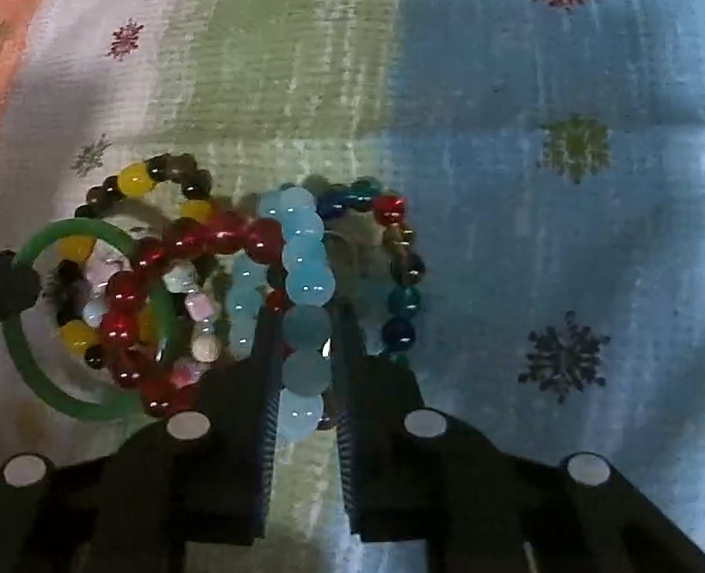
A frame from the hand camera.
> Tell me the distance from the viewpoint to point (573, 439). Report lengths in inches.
Measured from the camera, point (573, 439) is 5.0 inches away.
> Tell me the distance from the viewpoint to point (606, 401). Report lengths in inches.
Measured from the camera, point (606, 401) is 4.9 inches away.
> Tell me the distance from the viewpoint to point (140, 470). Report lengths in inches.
Measured from the camera, point (140, 470) is 2.7 inches away.
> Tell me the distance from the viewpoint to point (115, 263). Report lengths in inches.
Measured from the camera, point (115, 263) is 7.0 inches away.
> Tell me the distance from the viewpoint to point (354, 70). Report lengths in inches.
Measured from the camera, point (354, 70) is 6.5 inches away.
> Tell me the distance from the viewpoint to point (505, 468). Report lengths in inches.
Measured from the camera, point (505, 468) is 2.8 inches away.
